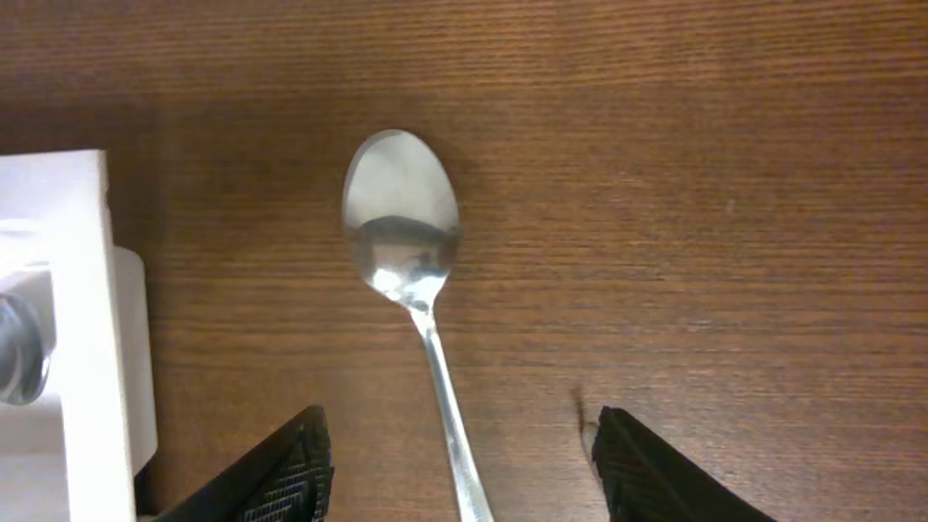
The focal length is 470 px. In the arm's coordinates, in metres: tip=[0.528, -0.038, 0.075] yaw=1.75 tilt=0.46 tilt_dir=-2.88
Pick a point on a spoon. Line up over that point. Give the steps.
Spoon: at (398, 203)
Spot straight below the gripper: (468, 358)
Error right in the picture ≈ -0.025 m
Error up in the picture ≈ 0.056 m
Picture right, in the arm's axes = (cos(yaw), sin(yaw)) = (cos(1.75), sin(1.75)) = (-0.178, 0.984)
Picture up, in the arm's axes = (-sin(yaw), cos(yaw)) = (-0.984, -0.178)
Move = error right × picture right + error up × picture up = -0.025 × (-0.178, 0.984) + 0.056 × (-0.984, -0.178) = (-0.051, -0.035) m
New position = tip + move = (0.528, -0.038) + (-0.051, -0.035) = (0.477, -0.073) m
Length of the move = √((-0.051)² + (-0.035)²) = 0.062 m
Lined up before moving (within 0.02 m)? 0.062 ≥ 0.02, so no
